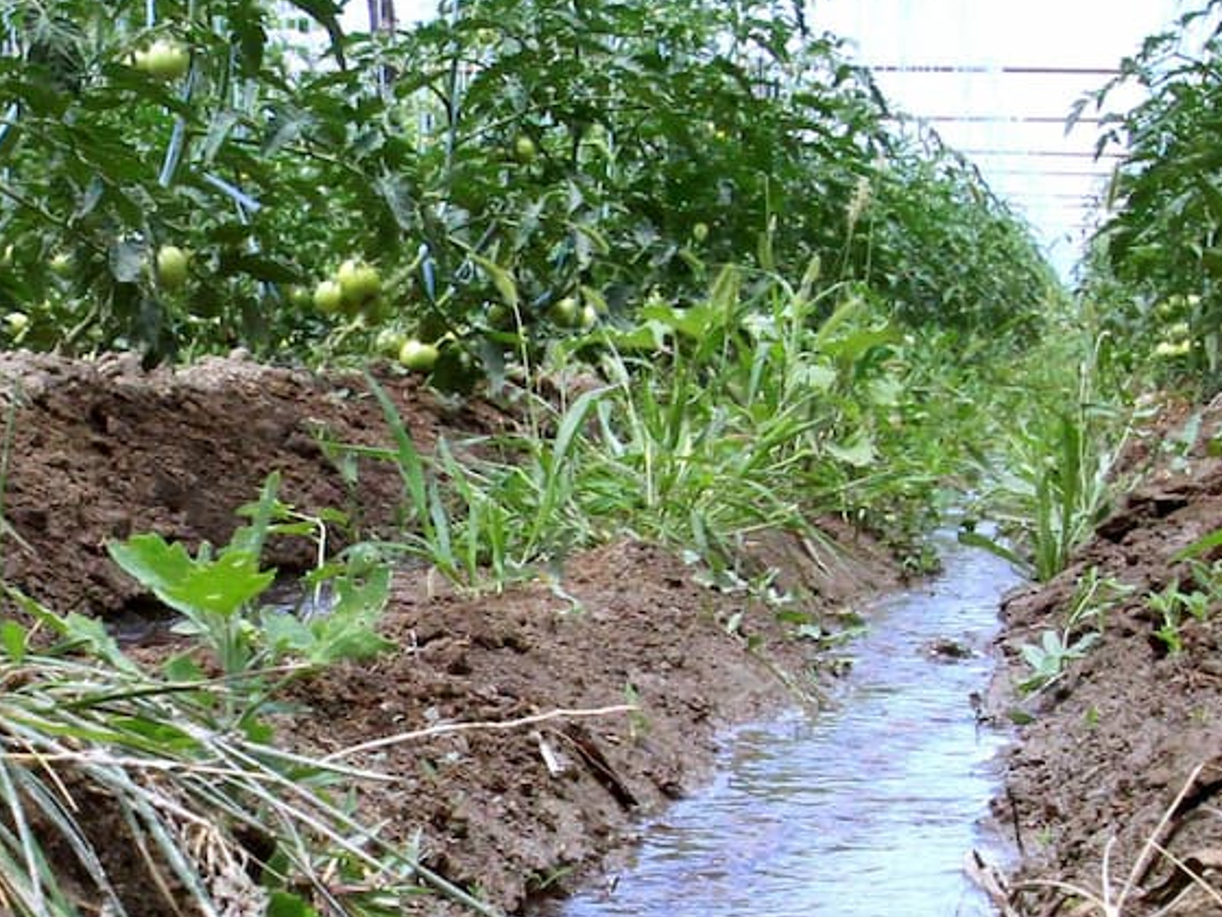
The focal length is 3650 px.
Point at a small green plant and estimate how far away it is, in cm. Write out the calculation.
Location: (247, 588)
Edge pixels: (108, 553), (380, 625)
Apparent size = sqrt((380 - 108)^2 + (625 - 553)^2) = 281 px
Physical size ≈ 10.1 cm
Distance = focal length * physical size / apparent size = 3650 * 10.1 / 281 = 131.2 cm
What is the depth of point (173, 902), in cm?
118.4
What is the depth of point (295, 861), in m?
1.226
